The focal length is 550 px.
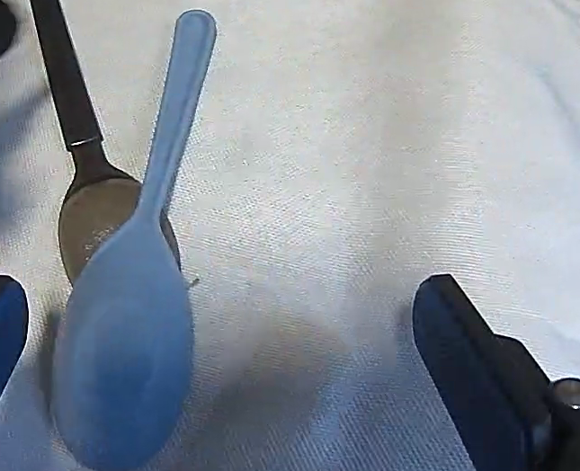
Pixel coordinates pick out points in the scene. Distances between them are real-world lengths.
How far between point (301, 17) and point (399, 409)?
0.145 metres

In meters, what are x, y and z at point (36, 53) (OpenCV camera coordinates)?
(-0.095, -0.066, 0.183)

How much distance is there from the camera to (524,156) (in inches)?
6.75

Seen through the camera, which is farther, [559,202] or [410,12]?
[410,12]

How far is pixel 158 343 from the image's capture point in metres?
0.127

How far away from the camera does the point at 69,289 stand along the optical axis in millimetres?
144

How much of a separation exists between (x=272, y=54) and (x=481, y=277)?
10.5cm

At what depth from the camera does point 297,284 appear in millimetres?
151

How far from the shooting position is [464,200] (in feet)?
0.534

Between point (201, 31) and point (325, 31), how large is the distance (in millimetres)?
47

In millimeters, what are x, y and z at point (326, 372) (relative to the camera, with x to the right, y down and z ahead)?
(10, 36, 141)

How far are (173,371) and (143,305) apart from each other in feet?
0.058

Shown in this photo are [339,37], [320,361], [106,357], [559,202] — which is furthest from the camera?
[339,37]

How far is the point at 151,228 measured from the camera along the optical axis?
0.141 m

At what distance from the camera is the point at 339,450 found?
0.131 metres

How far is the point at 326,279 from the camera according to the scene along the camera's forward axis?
152mm

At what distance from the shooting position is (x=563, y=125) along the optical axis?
18.0 cm

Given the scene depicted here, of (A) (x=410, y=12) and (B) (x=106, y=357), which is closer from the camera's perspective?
(B) (x=106, y=357)

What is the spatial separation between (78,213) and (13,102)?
0.181ft

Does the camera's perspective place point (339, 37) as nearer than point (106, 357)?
No

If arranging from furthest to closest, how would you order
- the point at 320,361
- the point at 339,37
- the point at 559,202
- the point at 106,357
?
the point at 339,37 > the point at 559,202 > the point at 320,361 > the point at 106,357

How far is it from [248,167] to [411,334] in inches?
2.73

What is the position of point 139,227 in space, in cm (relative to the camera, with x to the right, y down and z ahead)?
(-3.9, -0.1, 14.1)
